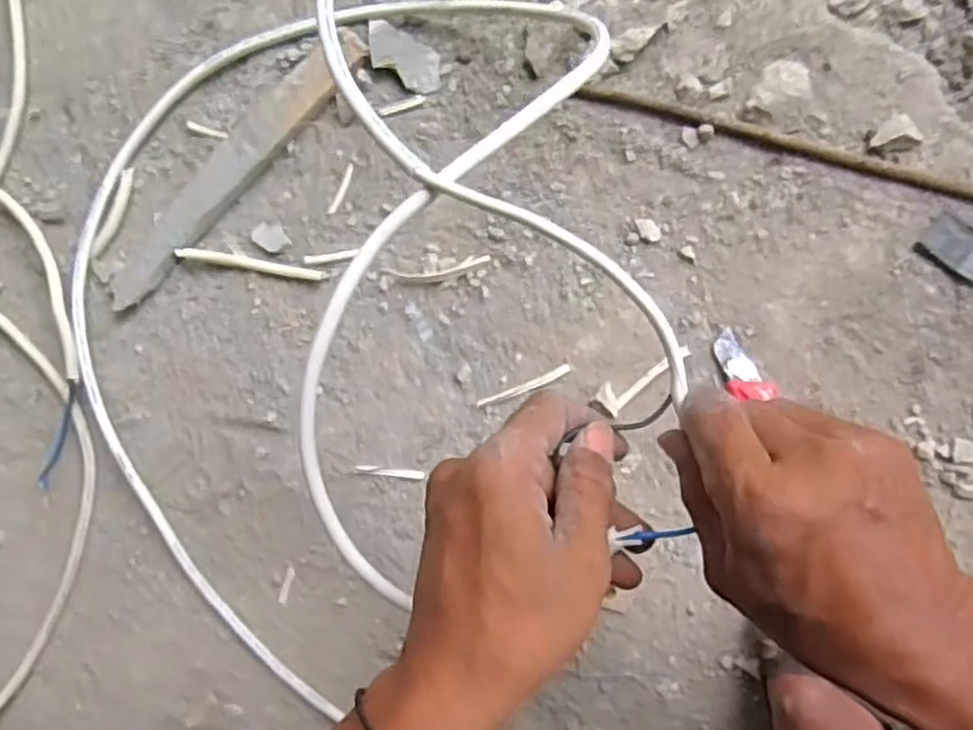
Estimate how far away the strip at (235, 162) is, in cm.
56.5
